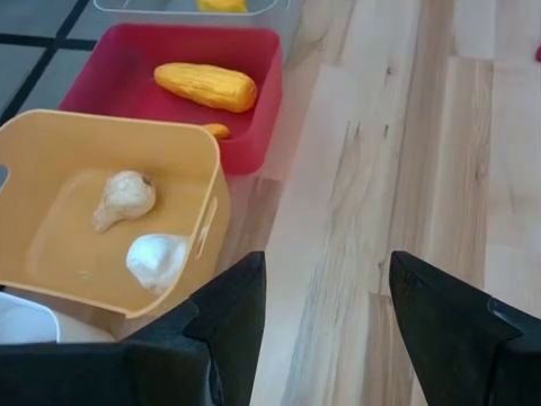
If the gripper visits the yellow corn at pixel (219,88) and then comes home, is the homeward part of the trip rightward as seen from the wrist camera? Yes
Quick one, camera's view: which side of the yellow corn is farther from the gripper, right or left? Left
